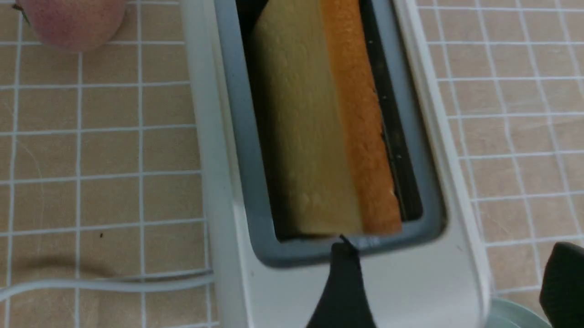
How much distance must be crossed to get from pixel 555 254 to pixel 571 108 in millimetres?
392

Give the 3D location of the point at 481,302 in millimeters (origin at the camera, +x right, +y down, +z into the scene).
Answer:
(82, 58, 181)

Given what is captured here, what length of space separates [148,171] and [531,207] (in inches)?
13.59

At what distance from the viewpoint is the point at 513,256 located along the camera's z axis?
14.70 inches

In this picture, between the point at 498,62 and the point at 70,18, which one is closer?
the point at 70,18

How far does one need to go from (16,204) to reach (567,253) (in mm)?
336

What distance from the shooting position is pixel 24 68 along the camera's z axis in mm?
325

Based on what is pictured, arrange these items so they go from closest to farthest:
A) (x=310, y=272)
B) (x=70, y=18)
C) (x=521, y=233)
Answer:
(x=310, y=272) → (x=70, y=18) → (x=521, y=233)

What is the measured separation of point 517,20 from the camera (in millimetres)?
442

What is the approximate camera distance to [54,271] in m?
0.296

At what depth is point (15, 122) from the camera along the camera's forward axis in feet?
1.031

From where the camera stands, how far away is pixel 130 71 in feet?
1.117

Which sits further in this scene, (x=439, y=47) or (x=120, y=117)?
(x=439, y=47)

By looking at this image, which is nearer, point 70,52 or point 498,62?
point 70,52

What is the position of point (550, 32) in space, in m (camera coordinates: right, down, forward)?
(0.278, -0.149, 0.448)

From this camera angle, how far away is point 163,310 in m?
0.304

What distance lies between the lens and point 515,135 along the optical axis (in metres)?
0.405

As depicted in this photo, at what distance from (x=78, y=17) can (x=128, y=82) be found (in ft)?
0.196

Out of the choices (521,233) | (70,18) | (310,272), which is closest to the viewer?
(310,272)

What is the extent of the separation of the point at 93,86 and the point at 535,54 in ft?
1.414

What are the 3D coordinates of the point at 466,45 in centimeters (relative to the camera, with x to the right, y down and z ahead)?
(17.4, -12.6, 42.0)

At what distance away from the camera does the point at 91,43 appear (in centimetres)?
31.5

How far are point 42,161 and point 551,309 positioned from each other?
0.330 meters
